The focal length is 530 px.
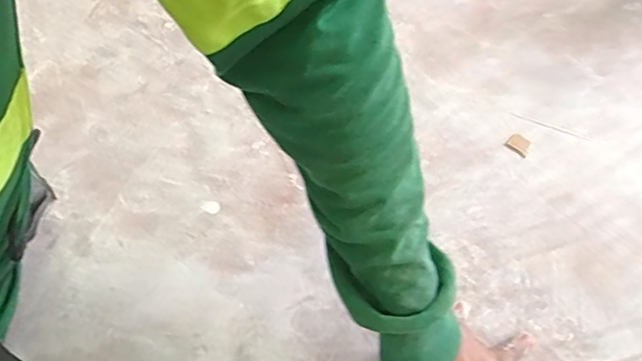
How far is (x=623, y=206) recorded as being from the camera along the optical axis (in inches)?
23.31

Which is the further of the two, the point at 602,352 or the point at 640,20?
the point at 640,20

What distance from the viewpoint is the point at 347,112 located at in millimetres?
303

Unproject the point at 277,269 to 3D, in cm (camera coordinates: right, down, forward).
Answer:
(-4.5, 9.1, 55.1)

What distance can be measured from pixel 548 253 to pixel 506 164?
0.117 metres

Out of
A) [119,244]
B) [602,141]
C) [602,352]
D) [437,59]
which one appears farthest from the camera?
[437,59]

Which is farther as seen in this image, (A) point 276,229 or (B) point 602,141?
(B) point 602,141

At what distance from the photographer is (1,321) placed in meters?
0.433

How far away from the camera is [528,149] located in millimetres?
634

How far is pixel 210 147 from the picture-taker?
640 mm

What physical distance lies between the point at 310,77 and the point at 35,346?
0.407m

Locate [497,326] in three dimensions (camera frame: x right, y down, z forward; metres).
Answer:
(0.170, 0.141, 0.516)

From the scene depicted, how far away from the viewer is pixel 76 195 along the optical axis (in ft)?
1.975

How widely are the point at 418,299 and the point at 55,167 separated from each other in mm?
474

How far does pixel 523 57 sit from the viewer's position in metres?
0.728

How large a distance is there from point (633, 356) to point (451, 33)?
46.3cm

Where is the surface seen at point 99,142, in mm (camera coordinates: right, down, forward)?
(-269, -46, 649)

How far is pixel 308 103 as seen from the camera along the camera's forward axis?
301mm

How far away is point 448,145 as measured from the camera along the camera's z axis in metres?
0.638

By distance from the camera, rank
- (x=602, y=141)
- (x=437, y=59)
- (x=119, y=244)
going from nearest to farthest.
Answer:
(x=119, y=244) < (x=602, y=141) < (x=437, y=59)

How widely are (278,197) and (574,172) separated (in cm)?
34.3

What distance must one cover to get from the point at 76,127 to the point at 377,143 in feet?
1.595

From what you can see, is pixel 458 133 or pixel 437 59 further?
pixel 437 59
